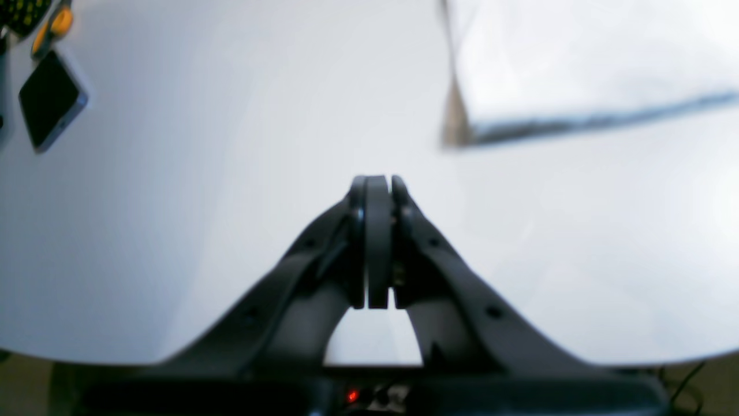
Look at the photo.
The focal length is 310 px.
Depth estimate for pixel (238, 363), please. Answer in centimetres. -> roughly 5.1 cm
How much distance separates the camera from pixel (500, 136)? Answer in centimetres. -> roughly 16.7 cm
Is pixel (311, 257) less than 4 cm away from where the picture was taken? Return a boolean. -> false
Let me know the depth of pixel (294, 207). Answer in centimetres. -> roughly 20.2 cm
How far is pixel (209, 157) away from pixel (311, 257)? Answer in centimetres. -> roughly 21.0 cm
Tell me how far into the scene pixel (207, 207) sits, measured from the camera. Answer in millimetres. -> roughly 232 mm
